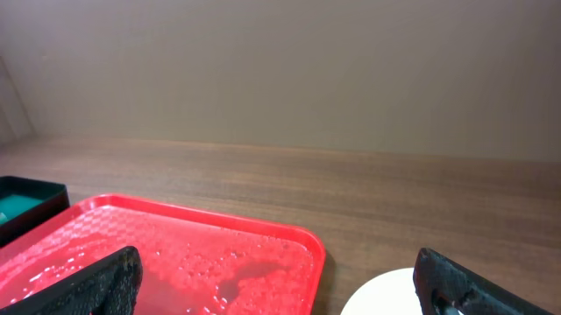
What is the depth value of the point at [408, 87]? Answer in a sentence.
Answer: That's 0.536 metres.
When you look at this picture and think about how far things are from the camera, which would you say is nearer, the point at [166, 47] or the point at [360, 290]? Tell me briefly.
Answer: Should be the point at [360, 290].
What's the distance from my viewpoint to the point at [443, 185]? Tell me briefly.
Answer: Estimated at 0.471 metres.
